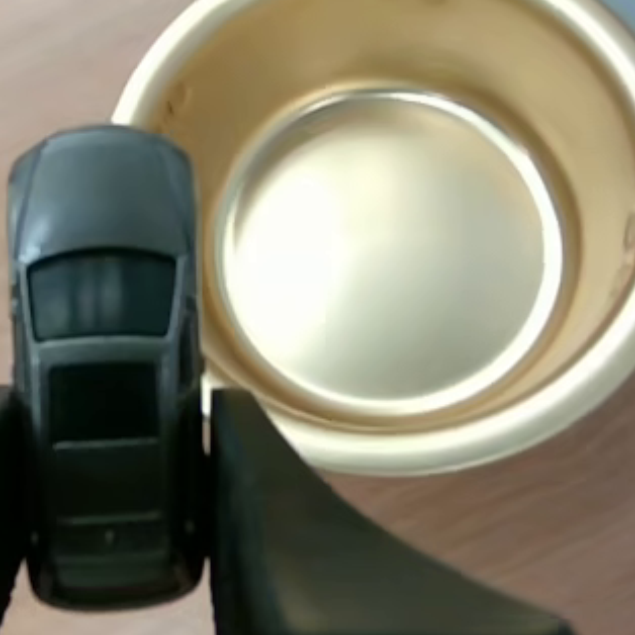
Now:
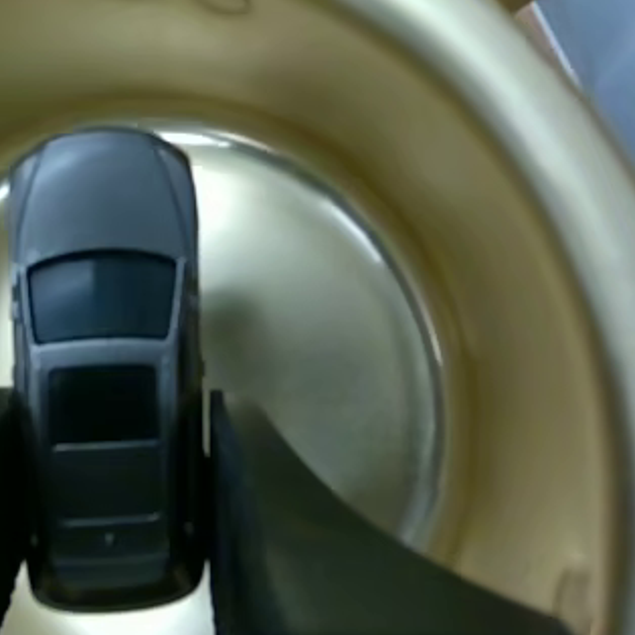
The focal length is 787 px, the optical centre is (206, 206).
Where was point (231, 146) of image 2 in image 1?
[422, 99]
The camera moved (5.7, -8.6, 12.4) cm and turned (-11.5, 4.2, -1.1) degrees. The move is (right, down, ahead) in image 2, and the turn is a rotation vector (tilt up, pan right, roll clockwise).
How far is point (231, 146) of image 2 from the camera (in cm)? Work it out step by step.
Match in image 1: (422, 99)
Lens distortion: small
With the camera's turn undone = (422, 99) rotated by (11.5, -4.2, 1.1) degrees = (373, -61)
Disparity in y = -61 - 146 = -207 px
Pixels from centre = -61 - 206 = -267 px
Depth = (focal length × move down - pixels from centre × move ahead) / disparity = (787 × (-8.6) - (-267) × 12.4) / (-207) = (-6768.2 - (-3310.8)) / (-207) = -3457.4 / (-207) = 16.7 cm
